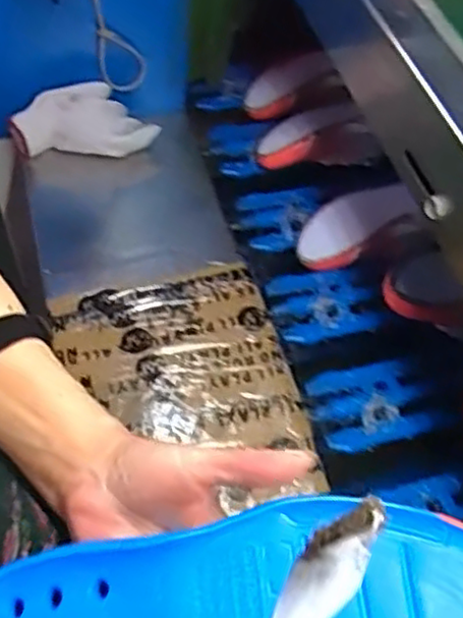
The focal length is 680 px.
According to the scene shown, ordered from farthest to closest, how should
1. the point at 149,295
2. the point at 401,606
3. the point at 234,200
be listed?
1. the point at 234,200
2. the point at 149,295
3. the point at 401,606

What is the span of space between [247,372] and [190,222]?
0.335m

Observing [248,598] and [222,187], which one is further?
[222,187]

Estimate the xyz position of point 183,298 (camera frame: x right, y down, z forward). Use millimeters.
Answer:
(-55, -12, 783)

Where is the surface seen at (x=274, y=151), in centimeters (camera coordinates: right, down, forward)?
(5.7, -21.1, 90.3)

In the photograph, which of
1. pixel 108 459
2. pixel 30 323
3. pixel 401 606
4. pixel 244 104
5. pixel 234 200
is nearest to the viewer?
pixel 401 606

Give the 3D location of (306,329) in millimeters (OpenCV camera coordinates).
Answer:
(90, 24, 821)

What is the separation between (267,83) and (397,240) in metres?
0.335

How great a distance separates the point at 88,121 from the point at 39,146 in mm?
73

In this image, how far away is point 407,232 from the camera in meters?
0.815

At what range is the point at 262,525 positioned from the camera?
330mm

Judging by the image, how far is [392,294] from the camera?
718mm

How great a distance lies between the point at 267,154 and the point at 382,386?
34.1cm

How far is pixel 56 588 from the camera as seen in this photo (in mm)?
327

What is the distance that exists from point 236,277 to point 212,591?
51.3 cm

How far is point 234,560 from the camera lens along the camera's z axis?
32.5 centimetres

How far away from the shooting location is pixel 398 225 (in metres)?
0.817

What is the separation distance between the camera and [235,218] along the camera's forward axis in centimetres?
89.8

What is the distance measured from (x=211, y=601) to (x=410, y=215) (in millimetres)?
597

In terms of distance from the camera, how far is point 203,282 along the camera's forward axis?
2.622 feet

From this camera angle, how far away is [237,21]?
3.040ft

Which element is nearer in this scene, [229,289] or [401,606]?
[401,606]

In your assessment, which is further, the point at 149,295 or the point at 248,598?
the point at 149,295
